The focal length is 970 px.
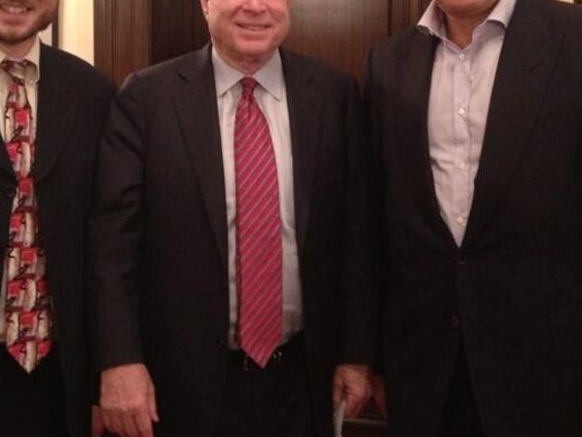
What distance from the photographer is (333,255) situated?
6.04 ft

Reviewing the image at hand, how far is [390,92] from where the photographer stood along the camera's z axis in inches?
69.5

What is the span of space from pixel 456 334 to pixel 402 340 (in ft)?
0.40

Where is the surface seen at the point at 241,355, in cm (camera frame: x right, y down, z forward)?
(-9, 25, 181)

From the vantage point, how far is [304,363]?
186cm

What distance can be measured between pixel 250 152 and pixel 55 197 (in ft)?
1.18

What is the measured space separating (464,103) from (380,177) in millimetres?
237

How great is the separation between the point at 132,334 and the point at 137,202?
0.24m

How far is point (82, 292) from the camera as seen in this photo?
5.71 ft

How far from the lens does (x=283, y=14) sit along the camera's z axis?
5.89 ft

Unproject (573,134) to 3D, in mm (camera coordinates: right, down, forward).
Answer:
(471, -141, 1618)

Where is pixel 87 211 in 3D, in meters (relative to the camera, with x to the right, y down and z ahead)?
(-0.37, -0.01, 1.75)

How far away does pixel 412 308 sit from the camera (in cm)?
175

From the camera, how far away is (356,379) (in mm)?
1870

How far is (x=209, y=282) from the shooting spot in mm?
1758

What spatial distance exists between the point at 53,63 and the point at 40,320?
466 mm

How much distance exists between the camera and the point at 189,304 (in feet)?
5.80

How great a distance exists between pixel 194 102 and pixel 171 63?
114mm
